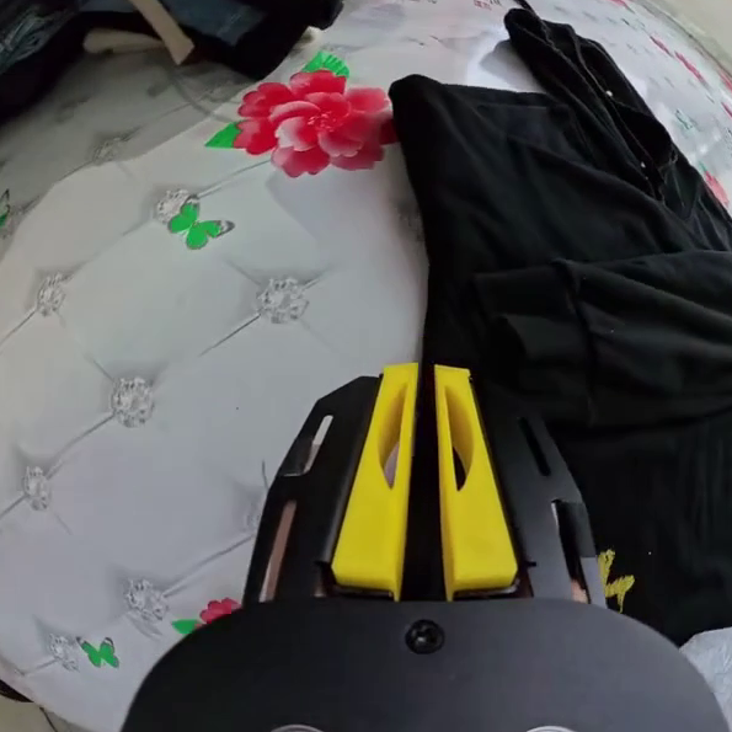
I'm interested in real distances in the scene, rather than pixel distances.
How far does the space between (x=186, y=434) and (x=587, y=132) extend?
17.11 inches

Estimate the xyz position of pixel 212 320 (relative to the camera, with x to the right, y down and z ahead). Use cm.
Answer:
(-9.5, -2.7, 20.3)

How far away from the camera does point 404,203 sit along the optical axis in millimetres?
230

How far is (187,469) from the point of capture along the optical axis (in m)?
0.187

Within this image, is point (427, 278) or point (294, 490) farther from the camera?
point (427, 278)

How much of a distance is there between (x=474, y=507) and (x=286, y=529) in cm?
4.2

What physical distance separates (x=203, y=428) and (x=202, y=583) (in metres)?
0.094

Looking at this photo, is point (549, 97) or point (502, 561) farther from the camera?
point (549, 97)

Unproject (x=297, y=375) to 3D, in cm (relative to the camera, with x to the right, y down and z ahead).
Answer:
(-4.1, 0.6, 20.2)

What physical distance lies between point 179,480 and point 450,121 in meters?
0.287

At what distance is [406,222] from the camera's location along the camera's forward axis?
227mm

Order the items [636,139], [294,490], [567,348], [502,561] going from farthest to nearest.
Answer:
[636,139] > [567,348] > [294,490] > [502,561]

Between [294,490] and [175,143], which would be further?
[175,143]

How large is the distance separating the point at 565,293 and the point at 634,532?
0.190 m

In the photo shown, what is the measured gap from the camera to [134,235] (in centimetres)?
20.8

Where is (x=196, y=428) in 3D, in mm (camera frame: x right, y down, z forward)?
(-101, 36, 192)

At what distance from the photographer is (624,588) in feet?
0.595

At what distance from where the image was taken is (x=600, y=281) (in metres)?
0.186

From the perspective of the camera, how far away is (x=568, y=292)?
0.605ft

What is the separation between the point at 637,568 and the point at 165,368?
366 mm

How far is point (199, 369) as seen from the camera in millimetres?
198

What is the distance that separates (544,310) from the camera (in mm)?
183

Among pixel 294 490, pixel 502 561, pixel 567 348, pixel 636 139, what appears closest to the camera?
pixel 502 561
